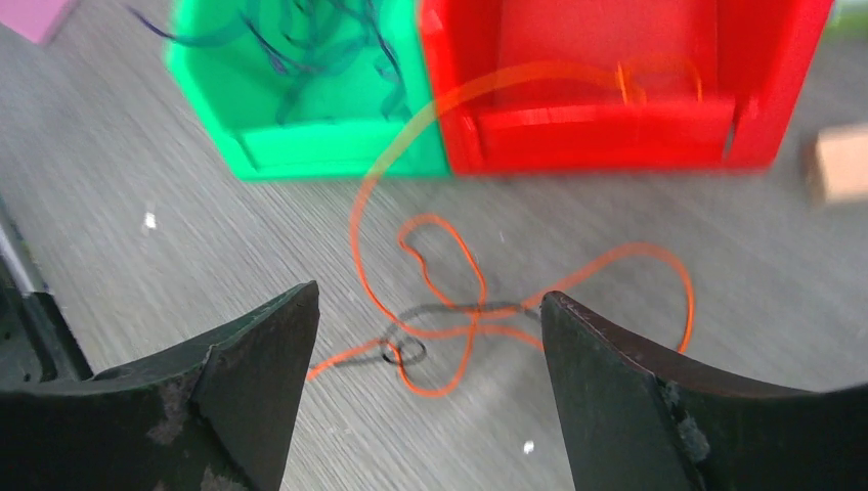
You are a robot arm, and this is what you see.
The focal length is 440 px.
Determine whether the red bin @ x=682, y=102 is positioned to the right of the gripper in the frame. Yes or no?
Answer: Yes.
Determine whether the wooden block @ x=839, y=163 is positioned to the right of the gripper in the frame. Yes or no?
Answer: Yes.
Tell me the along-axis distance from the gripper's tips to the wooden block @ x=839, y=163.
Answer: Approx. 4.5 centimeters.
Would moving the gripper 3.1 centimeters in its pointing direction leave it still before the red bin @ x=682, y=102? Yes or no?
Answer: Yes.
